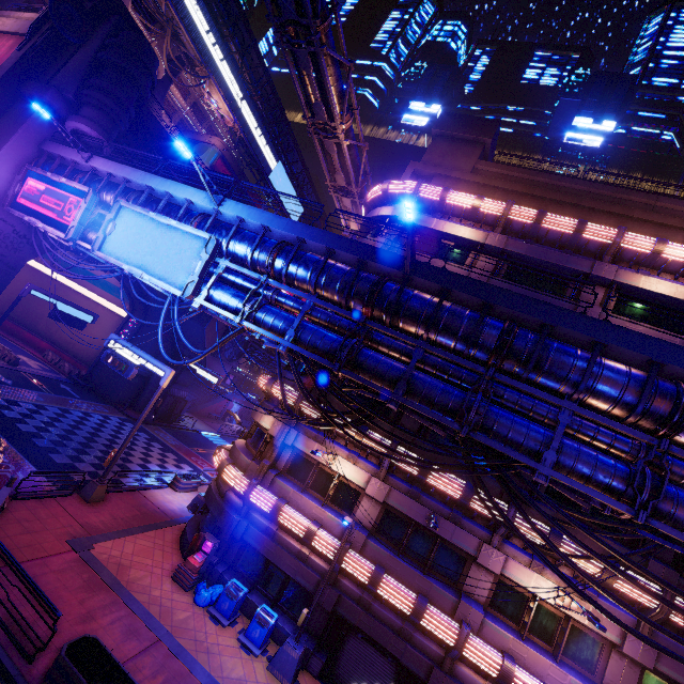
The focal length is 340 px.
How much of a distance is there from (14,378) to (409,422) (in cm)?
3112

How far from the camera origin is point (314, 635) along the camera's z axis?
46.7 feet

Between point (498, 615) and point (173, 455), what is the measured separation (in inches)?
1025

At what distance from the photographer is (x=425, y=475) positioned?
14.4 m

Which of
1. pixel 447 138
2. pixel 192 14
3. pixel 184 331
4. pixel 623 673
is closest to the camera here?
pixel 623 673

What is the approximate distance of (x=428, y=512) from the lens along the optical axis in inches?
568

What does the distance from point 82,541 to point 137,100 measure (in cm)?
2829

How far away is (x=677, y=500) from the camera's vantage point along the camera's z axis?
31.8 feet

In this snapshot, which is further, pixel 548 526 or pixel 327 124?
pixel 327 124

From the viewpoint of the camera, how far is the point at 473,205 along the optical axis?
18344 millimetres

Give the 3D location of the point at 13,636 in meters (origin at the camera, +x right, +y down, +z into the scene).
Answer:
(-8.80, 7.88, 9.16)

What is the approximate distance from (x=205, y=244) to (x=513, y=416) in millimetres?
14152

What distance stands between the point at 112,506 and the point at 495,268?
23128 mm

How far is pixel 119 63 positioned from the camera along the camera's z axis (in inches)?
890

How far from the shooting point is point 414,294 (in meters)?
13.0

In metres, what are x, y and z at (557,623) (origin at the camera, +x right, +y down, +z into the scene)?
(8.10, 10.59, 12.86)

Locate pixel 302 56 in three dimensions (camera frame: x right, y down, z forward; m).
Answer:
(-1.92, -14.08, 16.84)

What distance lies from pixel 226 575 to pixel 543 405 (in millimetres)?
15295

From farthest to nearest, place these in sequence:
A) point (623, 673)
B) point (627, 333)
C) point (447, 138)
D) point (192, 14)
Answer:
point (192, 14) > point (447, 138) > point (623, 673) > point (627, 333)

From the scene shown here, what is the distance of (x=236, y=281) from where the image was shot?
1692 cm

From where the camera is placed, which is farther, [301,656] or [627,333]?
[301,656]

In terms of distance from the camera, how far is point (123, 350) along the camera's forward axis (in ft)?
64.2

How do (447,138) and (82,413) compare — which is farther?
(82,413)
